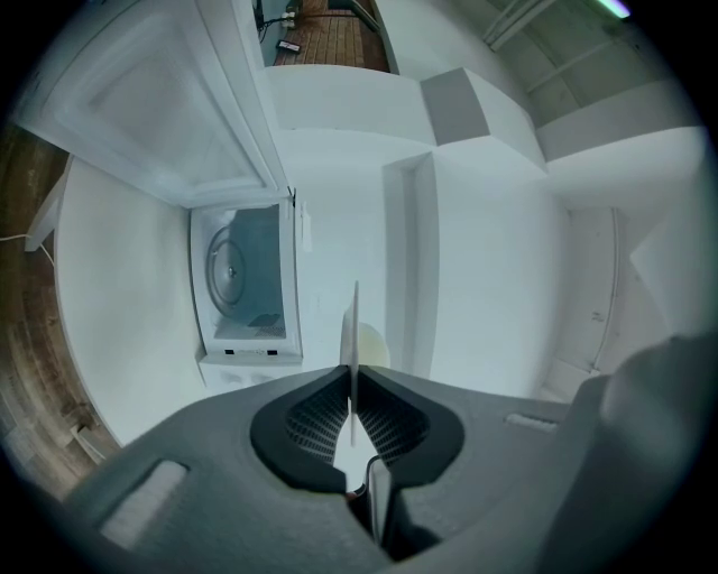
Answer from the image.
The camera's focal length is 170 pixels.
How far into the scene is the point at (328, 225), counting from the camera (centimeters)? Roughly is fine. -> It's about 65 cm away.
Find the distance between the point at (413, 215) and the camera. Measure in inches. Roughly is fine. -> The camera is 28 in from the point at (413, 215).
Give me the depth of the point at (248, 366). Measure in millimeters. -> I'd say 297 mm.
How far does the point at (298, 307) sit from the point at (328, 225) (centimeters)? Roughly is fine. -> About 43 cm apart.
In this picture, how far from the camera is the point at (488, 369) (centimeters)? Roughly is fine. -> 74 cm.
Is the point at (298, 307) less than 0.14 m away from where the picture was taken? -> No.
